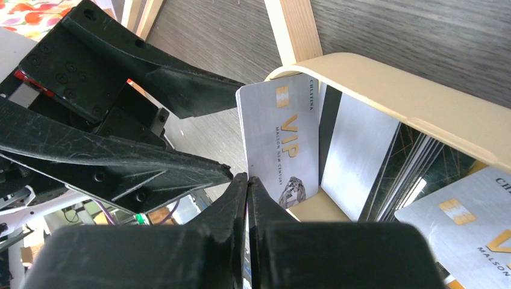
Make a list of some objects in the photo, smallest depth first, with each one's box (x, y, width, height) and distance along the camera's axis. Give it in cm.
1. beige plastic container: [266, 53, 245, 168]; 8.1 cm
2. light wooden stick: [265, 0, 58, 66]; 14.4 cm

